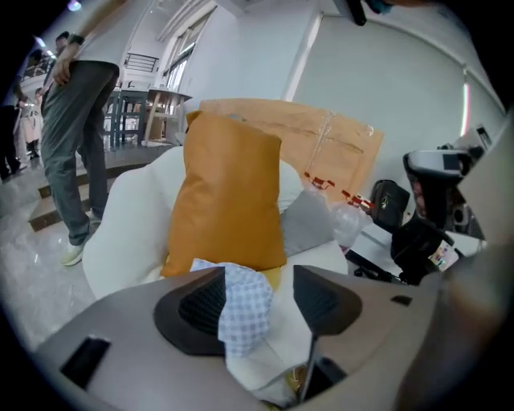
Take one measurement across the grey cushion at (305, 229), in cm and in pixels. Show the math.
Physical size ≈ 22.3 cm
Edge pixels: (295, 199), (312, 247)
Apparent size = √((312 - 295)² + (247 - 199)²) = 51 px
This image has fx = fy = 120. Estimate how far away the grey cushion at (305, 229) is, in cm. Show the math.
Distance from the camera = focal length · physical size / apparent size = 120 · 22.3 / 51 = 52.5 cm
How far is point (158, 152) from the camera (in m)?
1.202
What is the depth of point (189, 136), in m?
0.305
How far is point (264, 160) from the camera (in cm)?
35.5
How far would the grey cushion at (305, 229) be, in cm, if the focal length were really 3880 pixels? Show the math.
Distance from the camera = focal length · physical size / apparent size = 3880 · 22.3 / 51 = 1696.5 cm
